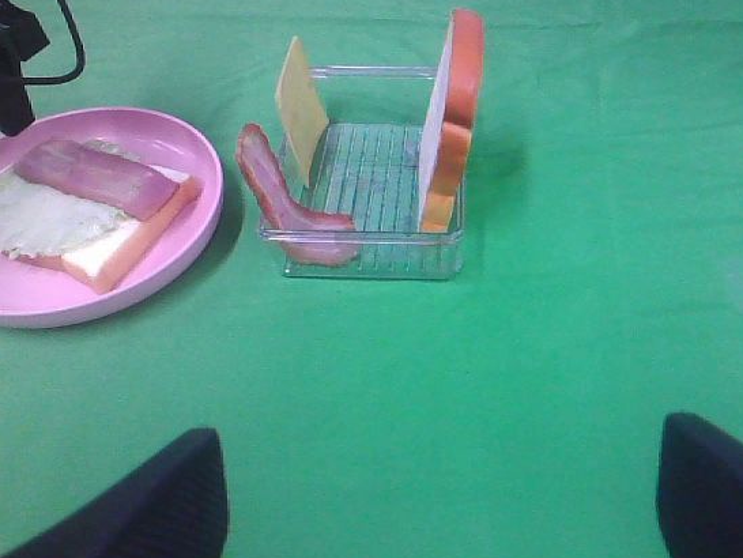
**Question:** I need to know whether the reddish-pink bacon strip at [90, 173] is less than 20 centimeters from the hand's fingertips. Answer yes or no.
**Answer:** No

